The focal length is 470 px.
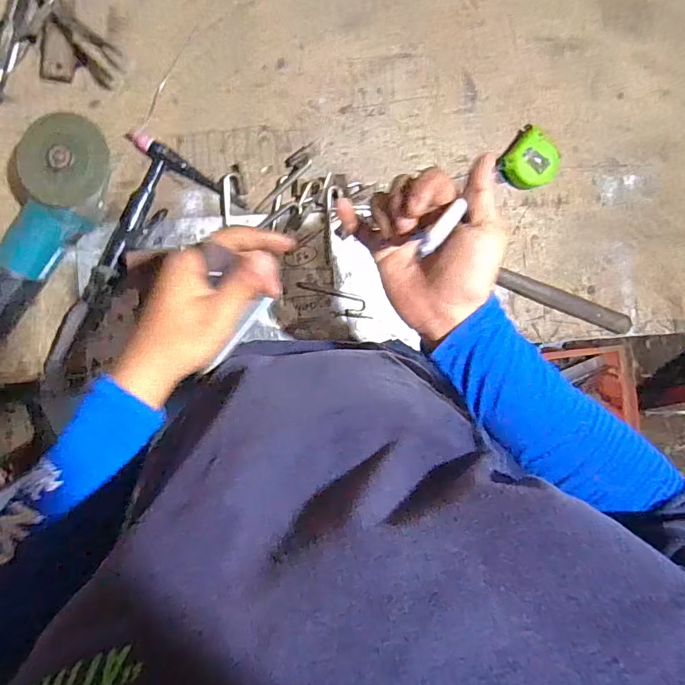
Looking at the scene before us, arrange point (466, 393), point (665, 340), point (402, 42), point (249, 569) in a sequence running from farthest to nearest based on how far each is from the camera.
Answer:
1. point (665, 340)
2. point (402, 42)
3. point (466, 393)
4. point (249, 569)

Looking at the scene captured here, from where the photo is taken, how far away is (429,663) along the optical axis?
162 millimetres

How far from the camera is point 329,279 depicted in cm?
62.6

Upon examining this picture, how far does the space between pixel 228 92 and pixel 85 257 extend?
0.282m

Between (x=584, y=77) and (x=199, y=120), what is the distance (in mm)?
507

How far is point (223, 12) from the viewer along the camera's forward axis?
1.866ft

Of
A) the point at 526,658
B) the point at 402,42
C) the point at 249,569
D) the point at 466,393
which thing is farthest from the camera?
the point at 402,42

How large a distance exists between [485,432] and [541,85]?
1.586ft

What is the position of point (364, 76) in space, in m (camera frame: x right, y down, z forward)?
(0.028, -0.347, 0.592)

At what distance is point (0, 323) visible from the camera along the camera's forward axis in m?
0.557

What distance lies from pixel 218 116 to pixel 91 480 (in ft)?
1.521

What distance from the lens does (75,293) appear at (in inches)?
23.55

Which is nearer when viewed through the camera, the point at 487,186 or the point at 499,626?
the point at 499,626

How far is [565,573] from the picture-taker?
192 millimetres

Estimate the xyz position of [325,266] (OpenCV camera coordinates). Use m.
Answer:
(-0.023, -0.103, 0.622)

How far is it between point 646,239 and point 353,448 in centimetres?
57.8

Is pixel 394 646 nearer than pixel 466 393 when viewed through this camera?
Yes

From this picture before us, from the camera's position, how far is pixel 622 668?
0.162 m

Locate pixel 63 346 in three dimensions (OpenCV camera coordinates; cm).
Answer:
(-34.7, 0.3, 57.9)

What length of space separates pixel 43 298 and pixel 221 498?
0.493m

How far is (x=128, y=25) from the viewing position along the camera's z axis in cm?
56.1

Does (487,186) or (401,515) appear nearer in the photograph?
(401,515)

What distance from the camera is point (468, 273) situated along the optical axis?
0.343 m
